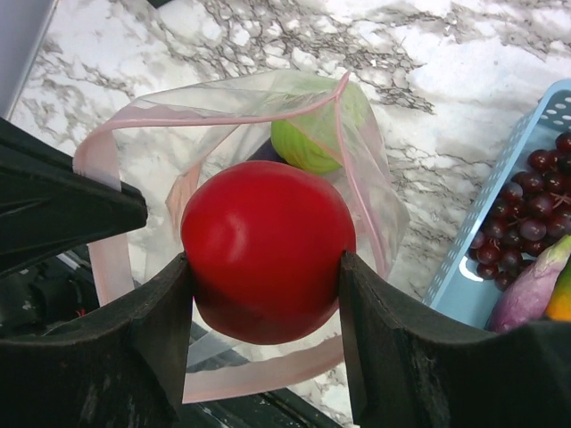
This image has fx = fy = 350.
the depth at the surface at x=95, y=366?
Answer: Depth: 5.9 centimetres.
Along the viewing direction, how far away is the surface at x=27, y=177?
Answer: 11.7 centimetres from the camera.
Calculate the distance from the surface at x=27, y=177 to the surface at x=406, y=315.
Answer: I'd say 12.7 centimetres.
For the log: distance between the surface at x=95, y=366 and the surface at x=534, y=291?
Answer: Just about 37.5 centimetres.
